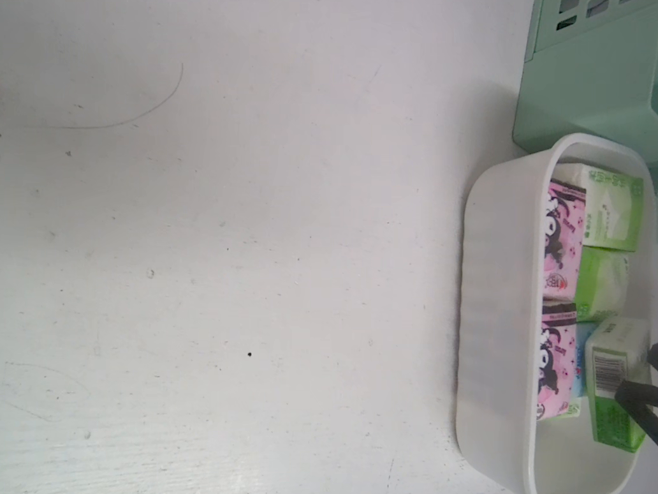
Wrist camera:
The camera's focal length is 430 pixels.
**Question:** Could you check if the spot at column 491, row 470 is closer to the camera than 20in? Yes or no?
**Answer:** Yes

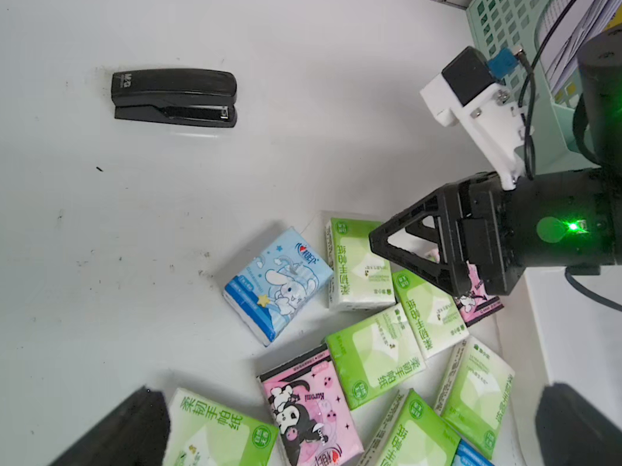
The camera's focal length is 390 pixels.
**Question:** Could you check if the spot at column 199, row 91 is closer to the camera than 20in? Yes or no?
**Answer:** Yes

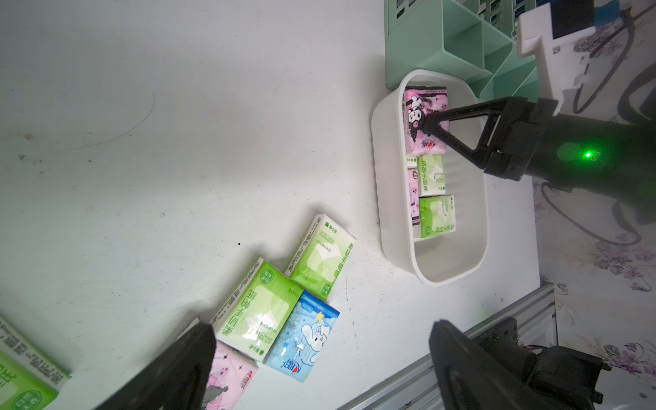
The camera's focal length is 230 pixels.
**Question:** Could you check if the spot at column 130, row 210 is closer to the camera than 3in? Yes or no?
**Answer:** No

